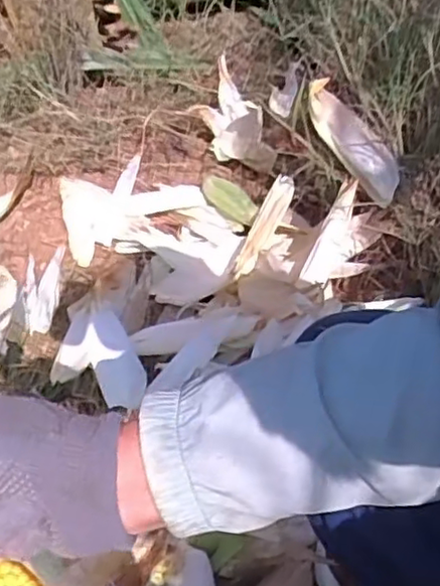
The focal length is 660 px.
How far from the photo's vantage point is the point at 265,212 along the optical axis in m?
1.055

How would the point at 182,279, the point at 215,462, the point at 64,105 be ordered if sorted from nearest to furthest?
the point at 215,462, the point at 182,279, the point at 64,105

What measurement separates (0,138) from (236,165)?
437 mm

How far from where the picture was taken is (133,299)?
0.956m

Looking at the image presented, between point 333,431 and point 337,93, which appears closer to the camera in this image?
point 333,431

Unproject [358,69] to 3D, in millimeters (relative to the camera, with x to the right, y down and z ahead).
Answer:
(211, -337, 994)

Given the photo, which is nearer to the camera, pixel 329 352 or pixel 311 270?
pixel 329 352

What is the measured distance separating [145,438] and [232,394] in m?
0.045

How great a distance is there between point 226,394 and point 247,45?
134.9 cm

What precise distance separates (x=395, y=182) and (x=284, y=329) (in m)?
0.266

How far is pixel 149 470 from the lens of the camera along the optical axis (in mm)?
308

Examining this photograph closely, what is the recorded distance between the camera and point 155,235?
40.84 inches

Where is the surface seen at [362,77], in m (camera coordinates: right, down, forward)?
(0.214, -0.322, 0.979)

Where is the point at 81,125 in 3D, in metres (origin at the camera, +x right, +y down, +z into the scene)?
(-0.258, -0.313, 1.265)

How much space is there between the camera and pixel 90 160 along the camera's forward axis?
126.6cm

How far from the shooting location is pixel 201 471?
0.308m

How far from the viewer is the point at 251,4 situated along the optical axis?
1.659 metres

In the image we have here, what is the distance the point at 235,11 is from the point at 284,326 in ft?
3.430

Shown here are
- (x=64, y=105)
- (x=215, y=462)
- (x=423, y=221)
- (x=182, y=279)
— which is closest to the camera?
(x=215, y=462)

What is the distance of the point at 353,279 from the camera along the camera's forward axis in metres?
1.020

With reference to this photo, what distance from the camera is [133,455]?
1.024 ft

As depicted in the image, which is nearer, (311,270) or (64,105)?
(311,270)

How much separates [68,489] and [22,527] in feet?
0.106
